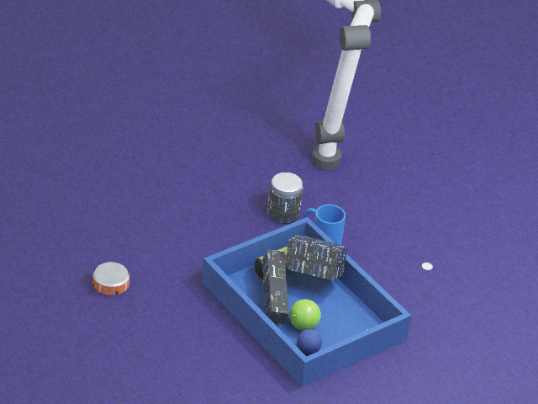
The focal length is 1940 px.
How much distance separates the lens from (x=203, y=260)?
4.592 m

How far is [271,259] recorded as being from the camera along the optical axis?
14.687ft

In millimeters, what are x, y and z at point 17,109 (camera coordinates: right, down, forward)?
(-649, -237, 4987)

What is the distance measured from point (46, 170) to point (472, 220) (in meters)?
1.062

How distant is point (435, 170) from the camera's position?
493.3 cm

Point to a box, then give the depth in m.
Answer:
[275,286], 4.426 m

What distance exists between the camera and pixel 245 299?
172.72 inches

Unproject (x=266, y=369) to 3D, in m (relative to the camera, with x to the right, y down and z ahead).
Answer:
(-0.007, 0.375, 4.323)

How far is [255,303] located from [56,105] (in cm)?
88.4

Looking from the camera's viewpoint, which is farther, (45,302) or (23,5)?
(23,5)

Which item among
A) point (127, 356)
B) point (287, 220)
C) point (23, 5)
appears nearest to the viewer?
point (127, 356)

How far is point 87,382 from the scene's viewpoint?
4247mm

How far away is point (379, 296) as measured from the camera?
4.451 meters

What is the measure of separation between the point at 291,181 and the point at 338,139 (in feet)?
0.745

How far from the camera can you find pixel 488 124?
510.2 cm

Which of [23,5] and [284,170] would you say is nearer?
[284,170]

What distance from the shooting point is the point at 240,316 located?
4.424m

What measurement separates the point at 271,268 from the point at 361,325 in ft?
0.796
